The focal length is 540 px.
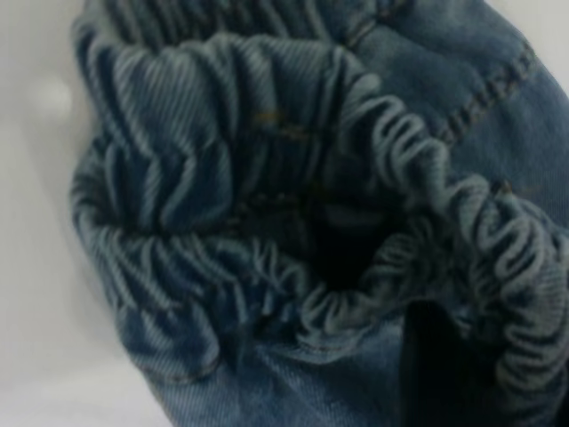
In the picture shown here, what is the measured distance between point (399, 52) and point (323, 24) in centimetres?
2.5

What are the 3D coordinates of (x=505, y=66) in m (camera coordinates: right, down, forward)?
(0.063, -0.045, 0.162)

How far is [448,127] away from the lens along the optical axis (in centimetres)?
15.7

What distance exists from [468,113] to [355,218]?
0.158 ft

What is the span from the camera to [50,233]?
0.134m

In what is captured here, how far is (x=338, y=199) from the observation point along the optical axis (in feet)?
0.476

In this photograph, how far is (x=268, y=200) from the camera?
0.143 m

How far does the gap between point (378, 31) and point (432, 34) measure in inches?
0.69

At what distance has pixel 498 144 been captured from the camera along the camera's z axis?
0.162 m

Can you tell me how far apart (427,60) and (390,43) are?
0.012 metres

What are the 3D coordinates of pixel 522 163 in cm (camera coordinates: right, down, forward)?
(6.9, -1.7, 16.4)

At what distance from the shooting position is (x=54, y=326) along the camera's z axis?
0.140 meters

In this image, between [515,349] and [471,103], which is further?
[471,103]

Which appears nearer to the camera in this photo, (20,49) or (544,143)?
(20,49)

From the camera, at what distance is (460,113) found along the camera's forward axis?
15.8cm

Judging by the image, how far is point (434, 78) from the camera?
156 millimetres

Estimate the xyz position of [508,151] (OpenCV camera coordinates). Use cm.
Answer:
(6.5, -2.0, 16.3)

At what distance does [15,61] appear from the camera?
0.396 feet

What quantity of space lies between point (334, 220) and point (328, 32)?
0.163ft
